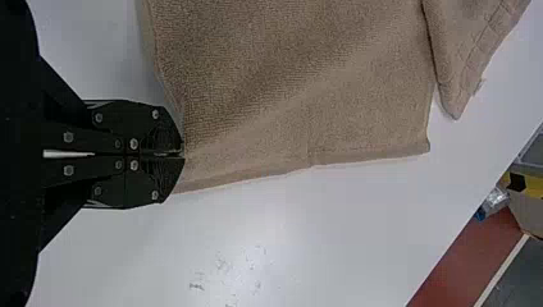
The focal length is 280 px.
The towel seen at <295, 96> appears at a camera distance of 10.3 inches.
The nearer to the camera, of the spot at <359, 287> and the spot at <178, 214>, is the spot at <178, 214>.
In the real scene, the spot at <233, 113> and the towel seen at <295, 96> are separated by 2.5 inches, point to point.
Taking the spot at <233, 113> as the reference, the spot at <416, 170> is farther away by 5.4 inches.
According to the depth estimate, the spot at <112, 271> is 9.6 inches from the camera.
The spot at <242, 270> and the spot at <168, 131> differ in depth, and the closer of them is the spot at <168, 131>.
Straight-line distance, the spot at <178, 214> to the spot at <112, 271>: 2.9 inches.
